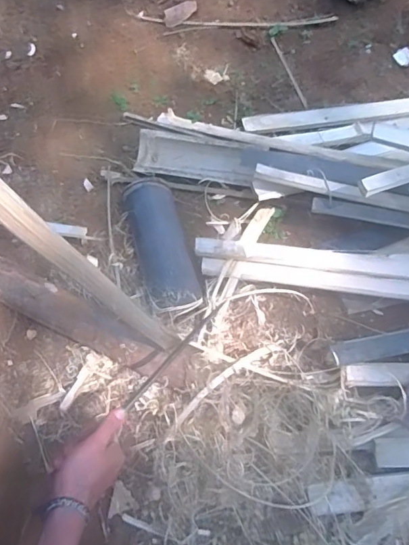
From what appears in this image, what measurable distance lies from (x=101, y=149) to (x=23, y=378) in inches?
17.98

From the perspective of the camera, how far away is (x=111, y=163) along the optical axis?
2.799ft

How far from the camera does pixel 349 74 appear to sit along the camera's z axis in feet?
3.256

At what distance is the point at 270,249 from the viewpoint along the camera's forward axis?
76.4 centimetres

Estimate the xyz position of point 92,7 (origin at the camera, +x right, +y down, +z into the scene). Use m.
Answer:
(-0.269, -0.639, 1.027)

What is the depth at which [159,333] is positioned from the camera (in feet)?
1.940

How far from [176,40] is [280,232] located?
0.527 m

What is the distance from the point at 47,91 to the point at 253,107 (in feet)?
1.458

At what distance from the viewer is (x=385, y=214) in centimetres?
75.9

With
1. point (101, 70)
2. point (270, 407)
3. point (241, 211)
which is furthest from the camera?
point (101, 70)

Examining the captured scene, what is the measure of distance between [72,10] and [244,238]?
73.0cm

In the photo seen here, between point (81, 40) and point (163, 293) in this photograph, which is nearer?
point (163, 293)

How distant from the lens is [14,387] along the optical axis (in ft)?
2.253

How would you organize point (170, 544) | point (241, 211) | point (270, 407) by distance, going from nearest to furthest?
point (170, 544)
point (270, 407)
point (241, 211)

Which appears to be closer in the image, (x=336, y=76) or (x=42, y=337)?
(x=42, y=337)

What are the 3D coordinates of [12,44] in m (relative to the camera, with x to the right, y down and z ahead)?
(-0.442, -0.526, 0.967)

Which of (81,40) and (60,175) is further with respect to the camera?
(81,40)

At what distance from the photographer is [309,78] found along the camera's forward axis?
985 millimetres

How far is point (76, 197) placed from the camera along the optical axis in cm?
81.8

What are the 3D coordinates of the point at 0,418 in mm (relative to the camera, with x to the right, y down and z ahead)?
(-310, 219, 667)

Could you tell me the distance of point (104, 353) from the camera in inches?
26.93

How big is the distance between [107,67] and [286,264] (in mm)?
607

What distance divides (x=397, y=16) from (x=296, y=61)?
279 millimetres
